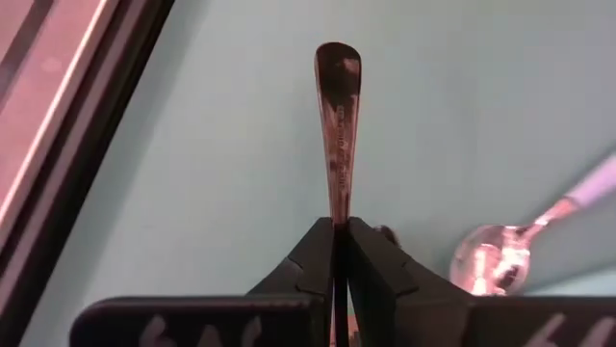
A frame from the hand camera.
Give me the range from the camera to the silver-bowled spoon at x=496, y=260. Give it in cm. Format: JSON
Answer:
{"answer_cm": 13.6}
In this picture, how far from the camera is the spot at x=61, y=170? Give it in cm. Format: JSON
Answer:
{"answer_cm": 14.7}
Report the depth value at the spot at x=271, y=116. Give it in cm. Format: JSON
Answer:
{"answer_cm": 15.3}
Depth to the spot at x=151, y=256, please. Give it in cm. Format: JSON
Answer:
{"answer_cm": 14.9}
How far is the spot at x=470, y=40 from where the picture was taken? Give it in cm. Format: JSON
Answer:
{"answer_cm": 15.4}
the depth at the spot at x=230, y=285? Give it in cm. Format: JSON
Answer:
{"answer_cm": 14.6}
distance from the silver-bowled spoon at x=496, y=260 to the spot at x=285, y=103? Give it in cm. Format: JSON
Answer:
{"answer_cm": 12.0}
